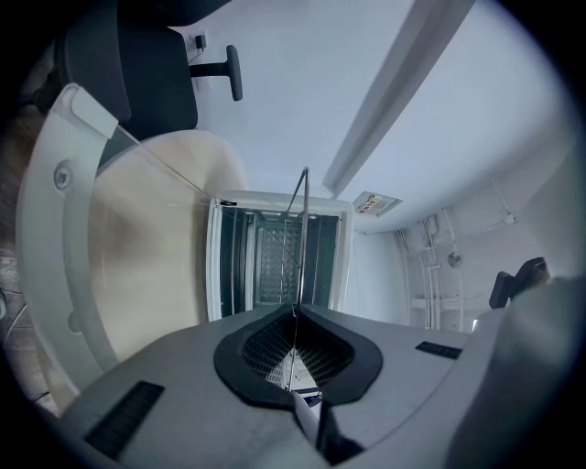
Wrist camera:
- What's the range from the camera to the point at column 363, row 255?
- Close to 2046 mm.
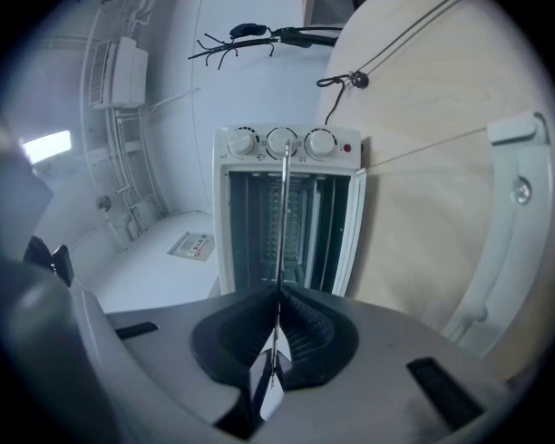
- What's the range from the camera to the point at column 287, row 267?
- Close to 500 mm.
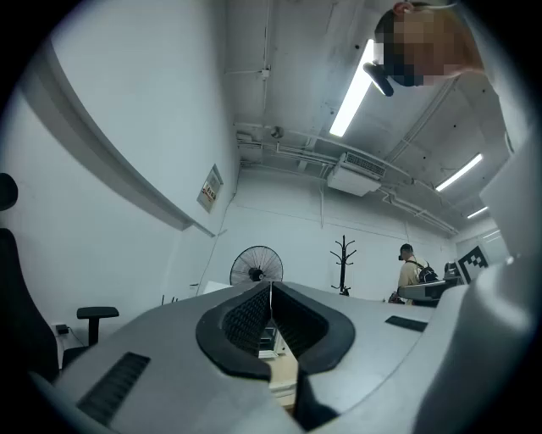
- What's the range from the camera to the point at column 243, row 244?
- Close to 2062 mm.
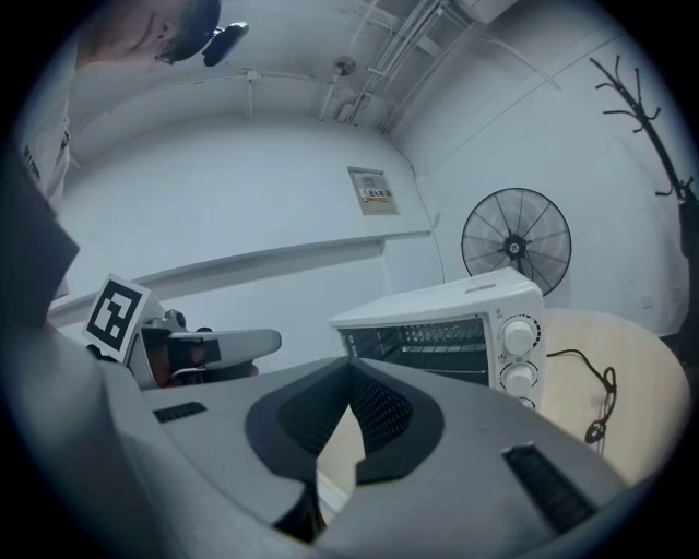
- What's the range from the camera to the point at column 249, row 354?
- Close to 137 mm.
